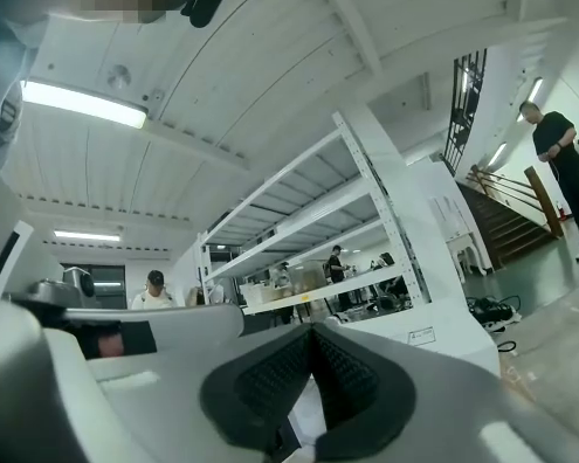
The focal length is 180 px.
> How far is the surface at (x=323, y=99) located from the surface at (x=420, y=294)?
201.4 cm
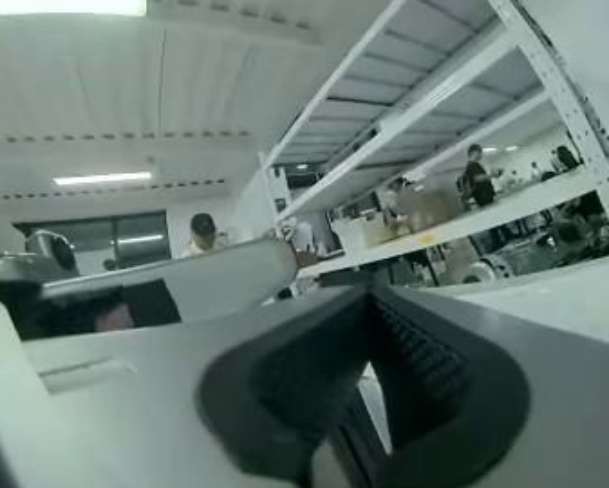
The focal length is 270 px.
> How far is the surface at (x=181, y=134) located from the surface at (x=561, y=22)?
368.7 cm
